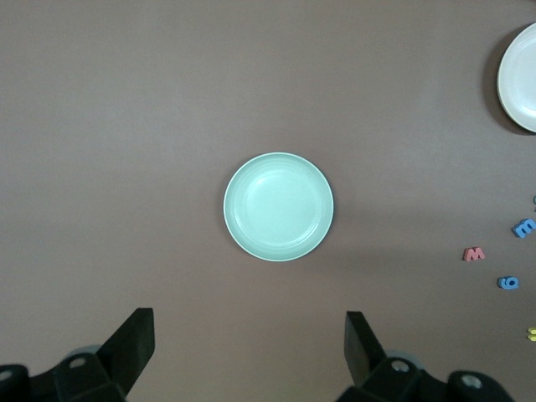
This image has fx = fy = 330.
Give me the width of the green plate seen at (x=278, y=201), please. 19.9 centimeters wide.
